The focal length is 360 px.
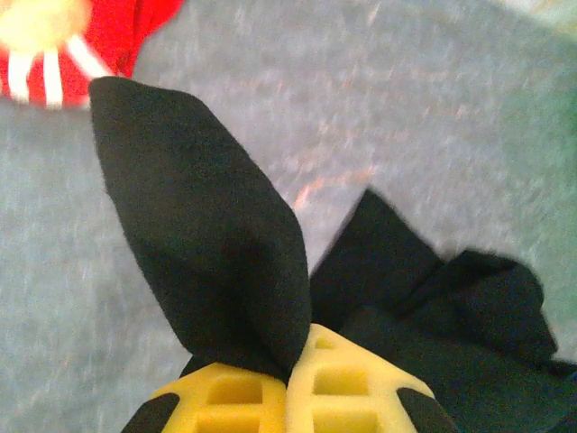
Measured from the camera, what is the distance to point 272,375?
0.224 feet

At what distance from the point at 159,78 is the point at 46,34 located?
0.074 metres

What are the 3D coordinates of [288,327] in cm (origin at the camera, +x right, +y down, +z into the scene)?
(0.1, 2.0, 6.5)

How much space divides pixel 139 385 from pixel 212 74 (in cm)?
23.4

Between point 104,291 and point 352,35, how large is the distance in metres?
0.305

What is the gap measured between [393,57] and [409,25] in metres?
0.046

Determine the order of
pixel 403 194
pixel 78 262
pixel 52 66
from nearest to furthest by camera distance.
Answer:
pixel 52 66 < pixel 78 262 < pixel 403 194

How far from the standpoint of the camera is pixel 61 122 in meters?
0.235

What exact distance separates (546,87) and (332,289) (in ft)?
1.311

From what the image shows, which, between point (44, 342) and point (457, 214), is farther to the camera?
point (457, 214)

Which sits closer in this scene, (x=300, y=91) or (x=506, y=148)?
(x=300, y=91)

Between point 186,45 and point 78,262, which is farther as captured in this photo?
point 186,45

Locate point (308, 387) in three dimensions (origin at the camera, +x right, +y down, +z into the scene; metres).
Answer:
(0.004, 0.029, 0.061)

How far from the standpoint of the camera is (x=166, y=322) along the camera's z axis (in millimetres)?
249

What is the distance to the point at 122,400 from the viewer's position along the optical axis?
234 millimetres

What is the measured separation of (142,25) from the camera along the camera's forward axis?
0.247 meters

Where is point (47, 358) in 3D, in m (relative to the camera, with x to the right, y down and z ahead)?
(-0.148, 0.088, 0.220)

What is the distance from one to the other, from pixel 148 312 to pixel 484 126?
390mm

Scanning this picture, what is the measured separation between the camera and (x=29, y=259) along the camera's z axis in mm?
221

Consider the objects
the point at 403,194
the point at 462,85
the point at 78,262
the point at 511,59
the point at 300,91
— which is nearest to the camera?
the point at 78,262

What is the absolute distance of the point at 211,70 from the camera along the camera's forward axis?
278 millimetres

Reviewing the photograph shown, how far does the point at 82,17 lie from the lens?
0.211 meters

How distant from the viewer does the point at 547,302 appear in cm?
40.9
